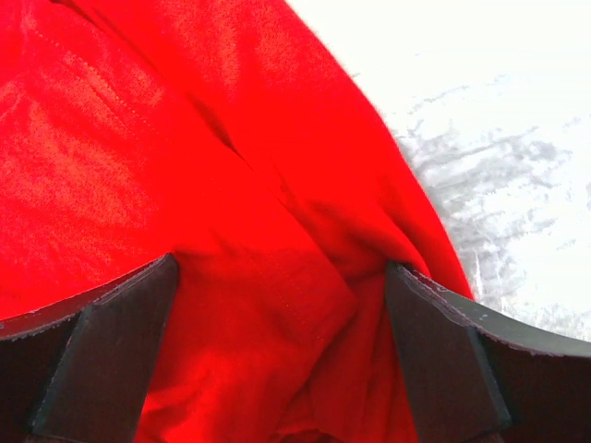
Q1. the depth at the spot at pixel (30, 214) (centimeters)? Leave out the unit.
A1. 14.7

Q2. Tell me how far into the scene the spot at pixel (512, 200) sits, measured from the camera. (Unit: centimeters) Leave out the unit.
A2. 15.0

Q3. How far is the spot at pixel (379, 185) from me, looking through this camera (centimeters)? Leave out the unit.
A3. 14.4

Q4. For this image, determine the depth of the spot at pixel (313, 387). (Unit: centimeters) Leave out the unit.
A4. 15.0

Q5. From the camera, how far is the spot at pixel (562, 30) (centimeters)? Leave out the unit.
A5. 14.8

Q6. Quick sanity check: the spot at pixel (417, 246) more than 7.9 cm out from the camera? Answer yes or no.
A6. Yes

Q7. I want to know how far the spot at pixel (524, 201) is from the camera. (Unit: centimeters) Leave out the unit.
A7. 15.0

